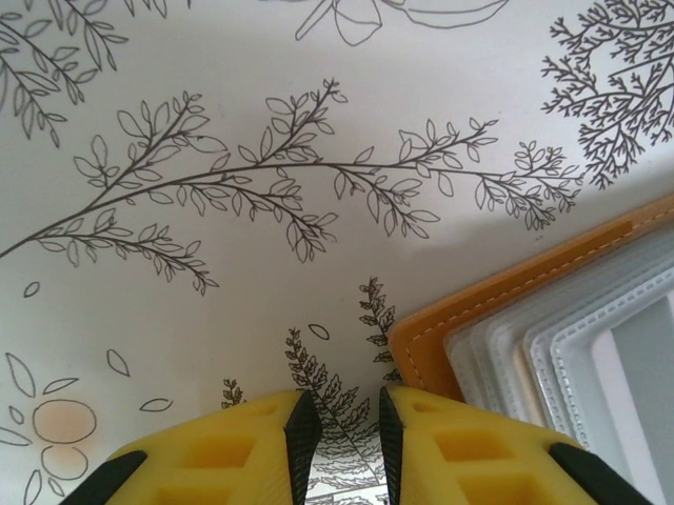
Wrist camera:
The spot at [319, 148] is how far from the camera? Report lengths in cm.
~8.1 cm.
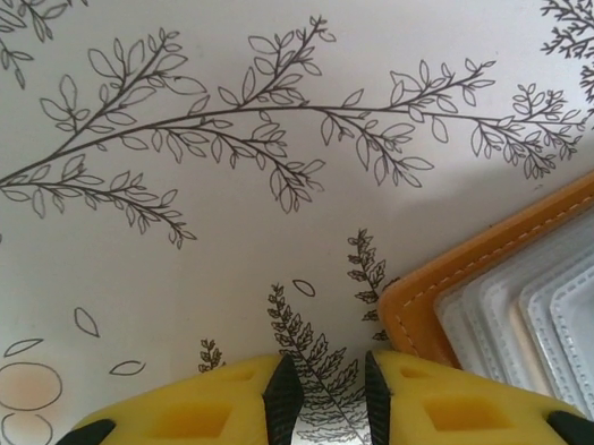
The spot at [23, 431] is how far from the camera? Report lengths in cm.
~9.4 cm.
